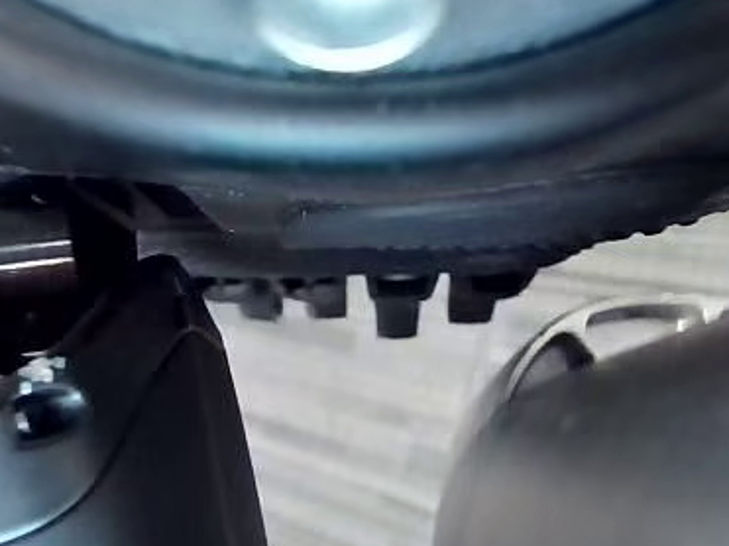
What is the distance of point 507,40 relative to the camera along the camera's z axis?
0.176 feet

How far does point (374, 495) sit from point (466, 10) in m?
0.554

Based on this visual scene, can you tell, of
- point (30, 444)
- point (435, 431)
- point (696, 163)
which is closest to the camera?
point (30, 444)

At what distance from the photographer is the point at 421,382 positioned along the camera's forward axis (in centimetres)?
56.0

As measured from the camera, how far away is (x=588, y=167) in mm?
63

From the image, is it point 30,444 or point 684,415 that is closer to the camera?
point 30,444

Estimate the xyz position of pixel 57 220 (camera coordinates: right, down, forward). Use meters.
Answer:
(-0.030, -0.005, 0.057)

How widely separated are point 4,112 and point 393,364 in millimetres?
538

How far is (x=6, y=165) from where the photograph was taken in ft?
0.176

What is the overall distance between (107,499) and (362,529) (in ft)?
1.806

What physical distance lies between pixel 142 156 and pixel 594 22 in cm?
4.0

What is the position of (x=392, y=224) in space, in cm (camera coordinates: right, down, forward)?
(0.3, -0.5, 7.1)

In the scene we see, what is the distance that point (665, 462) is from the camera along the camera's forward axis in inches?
2.75

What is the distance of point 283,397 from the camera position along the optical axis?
60.9 cm

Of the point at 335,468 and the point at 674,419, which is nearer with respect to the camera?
the point at 674,419

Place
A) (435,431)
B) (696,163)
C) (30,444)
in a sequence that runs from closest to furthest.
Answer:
(30,444), (696,163), (435,431)

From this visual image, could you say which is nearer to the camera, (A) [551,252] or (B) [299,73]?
(B) [299,73]

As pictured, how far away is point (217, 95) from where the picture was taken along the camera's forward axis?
0.167ft

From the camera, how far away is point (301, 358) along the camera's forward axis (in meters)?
0.610

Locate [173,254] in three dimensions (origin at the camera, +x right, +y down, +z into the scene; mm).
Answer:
(-26, -3, 79)

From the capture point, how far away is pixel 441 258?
83 millimetres

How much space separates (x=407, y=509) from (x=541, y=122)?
53.8 cm

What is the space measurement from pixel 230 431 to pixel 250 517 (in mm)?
12
